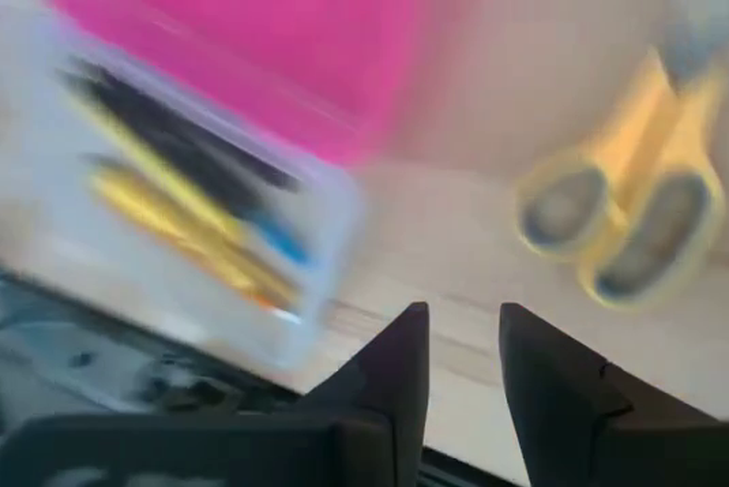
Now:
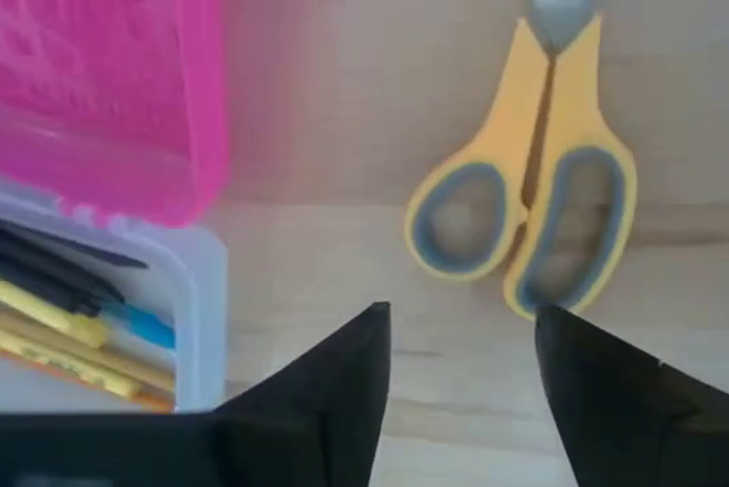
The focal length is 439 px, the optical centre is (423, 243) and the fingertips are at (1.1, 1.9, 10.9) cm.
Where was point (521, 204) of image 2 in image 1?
[616, 207]
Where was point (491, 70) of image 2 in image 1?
[616, 87]
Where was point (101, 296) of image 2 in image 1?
[252, 209]
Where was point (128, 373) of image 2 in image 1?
[255, 275]
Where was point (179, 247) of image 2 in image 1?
[327, 184]
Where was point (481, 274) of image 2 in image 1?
[566, 258]
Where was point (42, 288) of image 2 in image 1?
[210, 191]
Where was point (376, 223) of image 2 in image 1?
[492, 198]
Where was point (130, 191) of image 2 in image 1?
[302, 132]
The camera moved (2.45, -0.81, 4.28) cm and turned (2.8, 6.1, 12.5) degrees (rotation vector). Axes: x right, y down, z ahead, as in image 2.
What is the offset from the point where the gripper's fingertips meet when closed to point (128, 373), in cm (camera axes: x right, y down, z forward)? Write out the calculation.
In image 1: (255, 275)
Lens distortion: small
With the camera's turn undone = (255, 275) rotated by (-2.8, -6.1, -12.5) degrees = (212, 341)
Shift in x = 212 - 128 = 84 px
Pixels from centre = 212 - 423 = -211 px
Depth = (focal length * move right - pixels from centre * move ahead) / shift = (439 * 2.45 - (-211) * 4.28) / 84 = (1075.55 - (-903.08)) / 84 = 1978.63 / 84 = 23.6 cm
Right of the camera: about -16.1 cm
Down from the camera: about 7.1 cm
From the fingertips = (right, down, depth) - fingertips = (-16.1, 7.1, 23.6) - (1.1, 1.9, 10.9) = (-17.2, 5.2, 12.7) cm
If I closed now, would that point be between the fingertips? no
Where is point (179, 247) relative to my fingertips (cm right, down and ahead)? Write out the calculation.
In image 1: (327, 184)
Lens distortion: small
With the camera's turn undone = (327, 184) rotated by (-2.8, -6.1, -12.5) degrees = (269, 232)
Shift in x = 269 - 179 = 90 px
Pixels from centre = 269 - 423 = -154 px
Depth = (focal length * move right - pixels from centre * move ahead) / shift = (439 * 2.45 - (-154) * 4.28) / 90 = (1075.55 - (-659.12)) / 90 = 1734.67 / 90 = 19.3 cm
Right of the camera: about -10.9 cm
Down from the camera: about 0.2 cm
From the fingertips = (right, down, depth) - fingertips = (-10.9, 0.2, 19.3) - (1.1, 1.9, 10.9) = (-12.0, -1.7, 8.4) cm
If I closed now, would that point be between the fingertips? no
